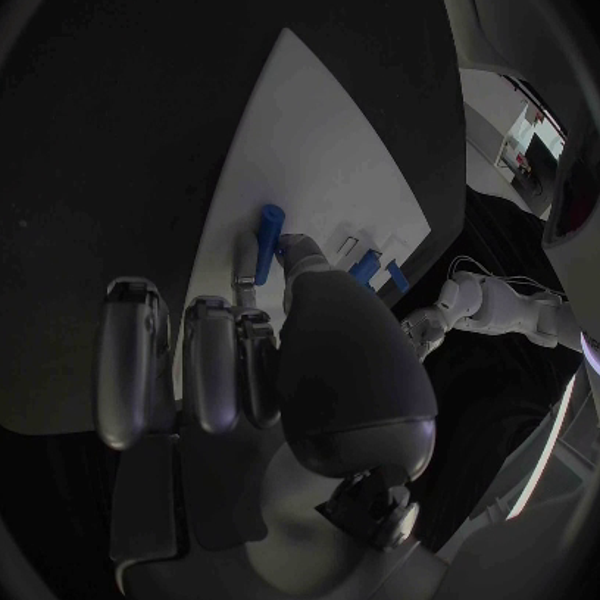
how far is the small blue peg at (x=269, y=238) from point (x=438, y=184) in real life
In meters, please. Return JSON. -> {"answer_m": 0.245}
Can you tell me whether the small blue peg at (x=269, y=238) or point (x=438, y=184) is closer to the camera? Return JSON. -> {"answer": "small blue peg at (x=269, y=238)"}
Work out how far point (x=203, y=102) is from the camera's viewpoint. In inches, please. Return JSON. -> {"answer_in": 2.2}
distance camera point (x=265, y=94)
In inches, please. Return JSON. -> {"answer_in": 2.5}
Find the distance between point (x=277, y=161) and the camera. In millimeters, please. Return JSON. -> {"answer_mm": 90}
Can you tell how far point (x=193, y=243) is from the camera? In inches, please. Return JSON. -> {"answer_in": 4.0}
